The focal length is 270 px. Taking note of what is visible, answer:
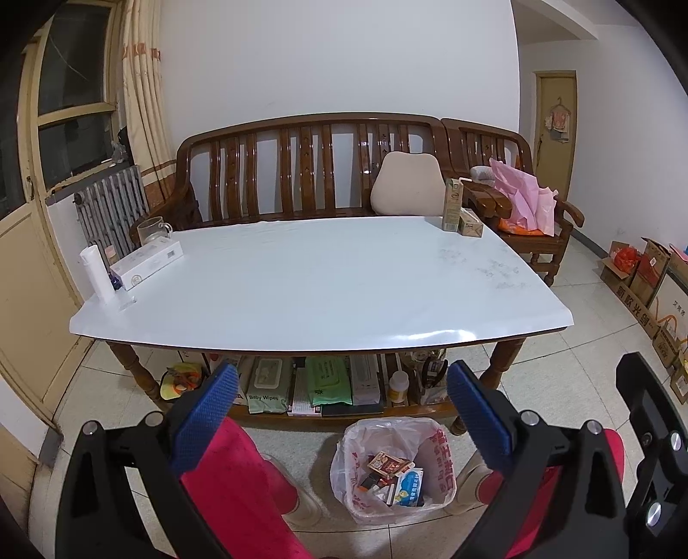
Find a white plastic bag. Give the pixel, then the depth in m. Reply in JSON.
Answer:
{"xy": [443, 456], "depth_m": 0.459}

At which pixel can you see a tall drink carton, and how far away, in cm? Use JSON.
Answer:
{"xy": [452, 204], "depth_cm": 59.3}

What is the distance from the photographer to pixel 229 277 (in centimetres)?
49.3

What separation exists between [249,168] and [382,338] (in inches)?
58.13

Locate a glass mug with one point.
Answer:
(153,228)

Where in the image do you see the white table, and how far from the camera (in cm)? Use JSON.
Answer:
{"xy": [301, 280], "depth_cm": 47.7}

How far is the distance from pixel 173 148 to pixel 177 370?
1475 millimetres

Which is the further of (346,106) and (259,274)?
(346,106)

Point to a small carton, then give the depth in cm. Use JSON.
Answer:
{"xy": [471, 224], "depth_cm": 59.1}

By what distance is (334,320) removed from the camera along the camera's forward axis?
1.268ft

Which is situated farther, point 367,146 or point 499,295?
point 367,146

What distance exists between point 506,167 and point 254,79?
4.984ft

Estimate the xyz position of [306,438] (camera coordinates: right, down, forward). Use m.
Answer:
(-0.108, 0.455, 0.710)

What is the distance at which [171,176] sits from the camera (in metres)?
1.28

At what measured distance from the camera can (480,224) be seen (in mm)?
586

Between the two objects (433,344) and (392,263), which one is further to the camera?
(392,263)

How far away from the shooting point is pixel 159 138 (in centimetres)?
110.4

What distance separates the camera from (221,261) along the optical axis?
553 mm

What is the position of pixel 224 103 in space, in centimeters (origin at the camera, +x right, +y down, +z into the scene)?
(-73.2, -115.3, 122.2)

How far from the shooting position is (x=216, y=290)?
462 mm

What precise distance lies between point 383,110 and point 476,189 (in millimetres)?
773

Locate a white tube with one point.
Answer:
(97,275)

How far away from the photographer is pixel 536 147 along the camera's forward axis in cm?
232.3
